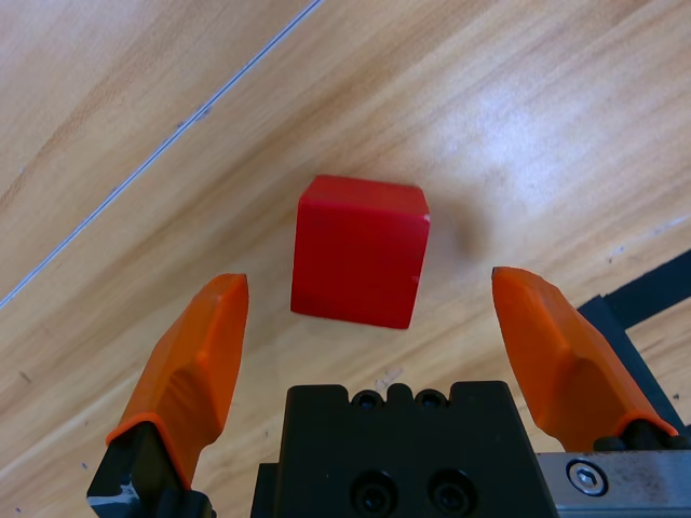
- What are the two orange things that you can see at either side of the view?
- Your gripper's fingertips
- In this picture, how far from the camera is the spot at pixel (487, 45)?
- 14.1 cm
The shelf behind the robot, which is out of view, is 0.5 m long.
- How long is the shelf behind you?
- 0.5 m
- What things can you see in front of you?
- A block, a wooden surface with a thin pale line and some black tape-like strips, and your own gripper.
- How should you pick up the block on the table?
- Center your open fingers around it, line them up with two opposite sides, then close gently before lifting.
